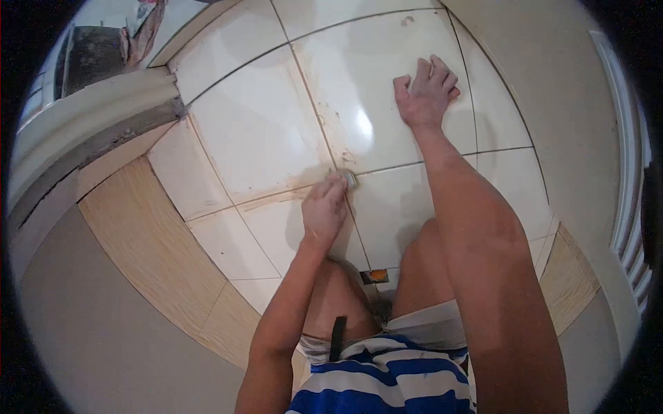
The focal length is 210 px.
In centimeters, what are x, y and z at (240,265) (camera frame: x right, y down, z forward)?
(-33.1, 17.9, 68.8)

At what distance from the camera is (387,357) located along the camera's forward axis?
28.9 cm

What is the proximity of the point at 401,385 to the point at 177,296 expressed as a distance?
2.256ft

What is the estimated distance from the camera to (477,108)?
0.301 metres

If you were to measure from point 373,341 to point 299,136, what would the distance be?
439mm

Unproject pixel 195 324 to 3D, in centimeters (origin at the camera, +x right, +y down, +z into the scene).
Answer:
(-47.8, 37.9, 54.9)

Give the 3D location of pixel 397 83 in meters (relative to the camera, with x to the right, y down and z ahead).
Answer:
(0.107, -0.221, 0.296)

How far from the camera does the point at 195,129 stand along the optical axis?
0.417 m

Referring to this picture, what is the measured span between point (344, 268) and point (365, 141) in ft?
1.007

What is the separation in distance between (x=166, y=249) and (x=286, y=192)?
0.464 meters

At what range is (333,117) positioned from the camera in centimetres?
37.3

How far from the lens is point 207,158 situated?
461 mm

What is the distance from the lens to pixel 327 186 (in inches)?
14.96

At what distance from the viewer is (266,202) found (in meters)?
0.517

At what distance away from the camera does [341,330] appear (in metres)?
0.425

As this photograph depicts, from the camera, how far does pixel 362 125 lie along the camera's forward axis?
1.217 feet
